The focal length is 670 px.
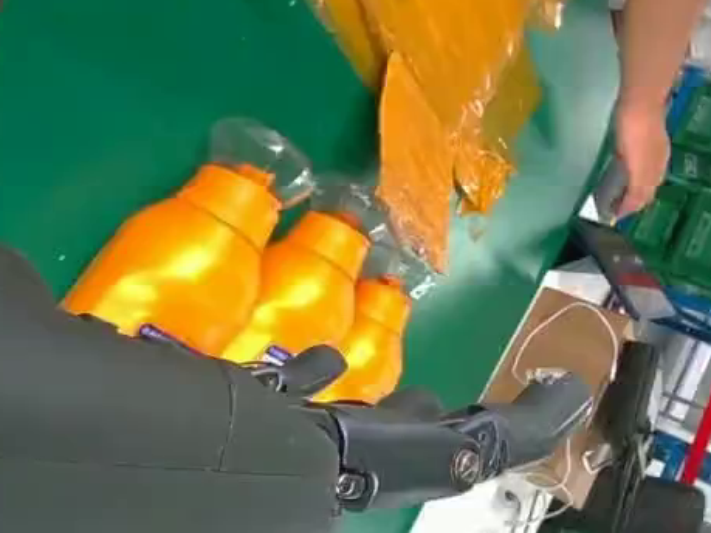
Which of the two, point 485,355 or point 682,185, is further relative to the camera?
point 682,185

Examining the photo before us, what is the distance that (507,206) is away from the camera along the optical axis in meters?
0.698

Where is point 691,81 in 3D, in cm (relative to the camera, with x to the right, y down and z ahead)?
(151.4, -83.4, 282.1)

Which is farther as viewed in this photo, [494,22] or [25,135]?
[494,22]

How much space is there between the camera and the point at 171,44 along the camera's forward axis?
34.9 cm

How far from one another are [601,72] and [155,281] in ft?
2.107

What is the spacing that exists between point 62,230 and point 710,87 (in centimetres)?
305.1

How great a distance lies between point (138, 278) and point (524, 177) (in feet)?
1.587

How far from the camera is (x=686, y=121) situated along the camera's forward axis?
2756mm

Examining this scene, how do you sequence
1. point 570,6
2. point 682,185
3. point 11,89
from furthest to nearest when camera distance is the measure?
point 682,185
point 570,6
point 11,89

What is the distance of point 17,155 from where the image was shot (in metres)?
0.313

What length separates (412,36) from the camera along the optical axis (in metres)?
0.478

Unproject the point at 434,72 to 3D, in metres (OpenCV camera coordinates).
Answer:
(0.062, -0.151, 0.510)

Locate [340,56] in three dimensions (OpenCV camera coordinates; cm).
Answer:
(-0.9, -13.9, 44.1)

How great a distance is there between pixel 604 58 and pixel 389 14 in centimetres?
42.9

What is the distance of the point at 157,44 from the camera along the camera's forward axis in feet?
1.128

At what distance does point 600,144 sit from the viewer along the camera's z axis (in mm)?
839

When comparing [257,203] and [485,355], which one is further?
[485,355]

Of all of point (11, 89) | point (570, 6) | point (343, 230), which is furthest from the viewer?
point (570, 6)

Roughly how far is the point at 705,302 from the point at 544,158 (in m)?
2.047

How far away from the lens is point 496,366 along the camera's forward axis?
80.8 centimetres

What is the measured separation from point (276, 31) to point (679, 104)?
2.902 meters

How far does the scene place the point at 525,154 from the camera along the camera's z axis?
691 millimetres
